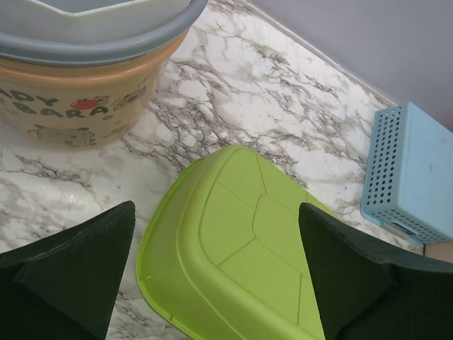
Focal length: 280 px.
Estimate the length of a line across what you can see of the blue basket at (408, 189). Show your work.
Real span ≈ 30.7 cm
Edge pixels: (406, 103), (406, 237)
Span in pixels = 237 − 103 = 134 px
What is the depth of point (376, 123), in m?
0.684
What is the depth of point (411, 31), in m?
0.566
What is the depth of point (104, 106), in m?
0.262
